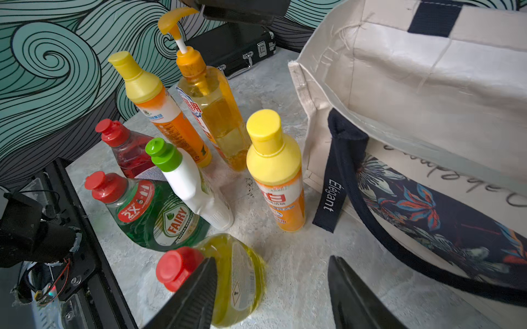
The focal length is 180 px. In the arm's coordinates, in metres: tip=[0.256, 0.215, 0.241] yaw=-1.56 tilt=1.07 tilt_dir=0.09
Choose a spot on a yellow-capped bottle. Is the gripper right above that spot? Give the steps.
Yellow-capped bottle: at (273, 154)
Going straight down, the gripper lands at: (291, 289)
Gap right in the picture ≈ 0.000 m
Gap up in the picture ≈ 0.081 m
Picture right, in the arm's axes = (cos(yaw), sin(yaw)) = (cos(-1.56), sin(-1.56)) = (0.011, -1.000)
Picture up, in the arm's axes = (-sin(yaw), cos(yaw)) = (1.000, 0.011)
Move = gap right × picture right + gap up × picture up = 0.000 × (0.011, -1.000) + 0.081 × (1.000, 0.011) = (0.081, 0.001) m
New position = tip + move = (0.256, 0.215) + (0.081, 0.001) = (0.337, 0.216) m
Length of the move = √(0.081² + 0.001²) = 0.081 m
Lined up (within 0.02 m)? 0.081 ≥ 0.02, so no
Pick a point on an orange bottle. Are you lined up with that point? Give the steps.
Orange bottle: at (147, 93)
Going straight down, the gripper lands at: (291, 289)
Gap right in the picture ≈ -0.191 m
Gap up in the picture ≈ 0.222 m
Picture right, in the arm's axes = (cos(yaw), sin(yaw)) = (cos(-1.56), sin(-1.56)) = (0.011, -1.000)
Picture up, in the arm's axes = (-sin(yaw), cos(yaw)) = (1.000, 0.011)
Move = gap right × picture right + gap up × picture up = -0.191 × (0.011, -1.000) + 0.222 × (1.000, 0.011) = (0.220, 0.193) m
New position = tip + move = (0.256, 0.215) + (0.220, 0.193) = (0.476, 0.408) m
Length of the move = √(0.220² + 0.193²) = 0.293 m
Lined up (within 0.02 m)? 0.293 ≥ 0.02, so no
